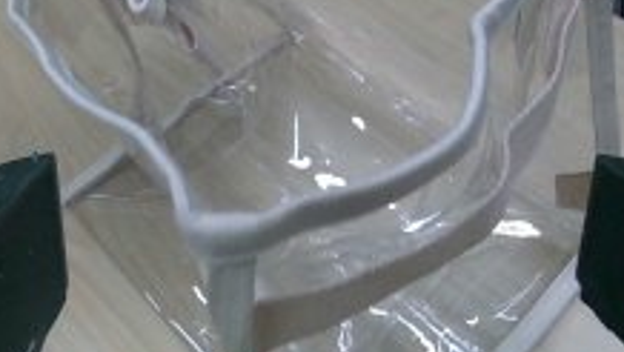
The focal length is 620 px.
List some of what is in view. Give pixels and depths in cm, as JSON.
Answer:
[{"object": "bag", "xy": [307, 173], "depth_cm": 37.6}]

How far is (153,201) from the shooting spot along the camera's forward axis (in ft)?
1.216

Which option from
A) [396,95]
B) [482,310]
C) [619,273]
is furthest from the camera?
[396,95]

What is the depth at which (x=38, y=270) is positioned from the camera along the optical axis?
81 millimetres

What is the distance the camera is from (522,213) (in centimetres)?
35.3

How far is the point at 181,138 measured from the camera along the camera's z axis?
0.397 meters

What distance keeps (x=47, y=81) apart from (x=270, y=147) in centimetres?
17.9

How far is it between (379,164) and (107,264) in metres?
0.168

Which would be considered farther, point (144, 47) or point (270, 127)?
point (144, 47)

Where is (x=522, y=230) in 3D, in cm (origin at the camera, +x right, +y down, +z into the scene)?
(11.3, 2.9, 34.7)

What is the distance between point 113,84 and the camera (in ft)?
1.407

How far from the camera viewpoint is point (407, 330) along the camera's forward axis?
1.042 feet

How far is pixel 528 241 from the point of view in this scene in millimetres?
342

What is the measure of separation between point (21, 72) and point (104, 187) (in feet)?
0.448

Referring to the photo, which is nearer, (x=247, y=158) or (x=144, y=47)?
(x=247, y=158)

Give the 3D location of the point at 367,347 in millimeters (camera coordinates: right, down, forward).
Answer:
(27, 84, 314)

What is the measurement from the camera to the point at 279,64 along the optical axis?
0.431 m
